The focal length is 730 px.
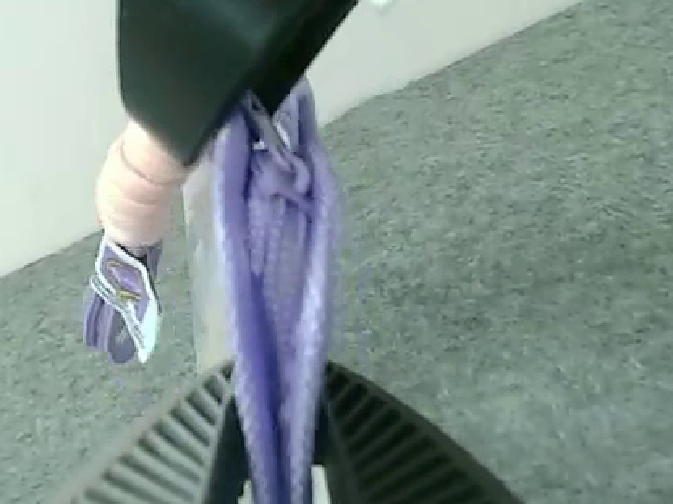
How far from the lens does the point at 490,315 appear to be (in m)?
0.384

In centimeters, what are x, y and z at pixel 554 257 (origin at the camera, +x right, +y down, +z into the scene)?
(12.1, 0.3, 41.0)

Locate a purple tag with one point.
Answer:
[120, 304]

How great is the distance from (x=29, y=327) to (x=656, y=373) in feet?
1.146

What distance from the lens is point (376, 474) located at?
99 mm

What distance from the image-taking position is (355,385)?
119mm

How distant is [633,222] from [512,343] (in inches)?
4.61

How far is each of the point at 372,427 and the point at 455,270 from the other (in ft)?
1.031

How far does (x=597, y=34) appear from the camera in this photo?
611mm

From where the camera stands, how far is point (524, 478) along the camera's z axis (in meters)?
0.307

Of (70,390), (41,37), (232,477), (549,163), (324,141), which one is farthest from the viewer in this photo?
(324,141)

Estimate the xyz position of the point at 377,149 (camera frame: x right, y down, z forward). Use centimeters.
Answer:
(3.0, -7.5, 53.2)

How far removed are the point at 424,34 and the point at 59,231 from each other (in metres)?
0.324

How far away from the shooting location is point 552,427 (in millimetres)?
324

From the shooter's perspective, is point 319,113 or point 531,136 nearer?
point 531,136

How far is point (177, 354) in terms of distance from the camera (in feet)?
1.319

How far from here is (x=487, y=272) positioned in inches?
16.17

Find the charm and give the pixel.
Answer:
(143,176)

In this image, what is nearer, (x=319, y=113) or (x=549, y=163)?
(x=549, y=163)
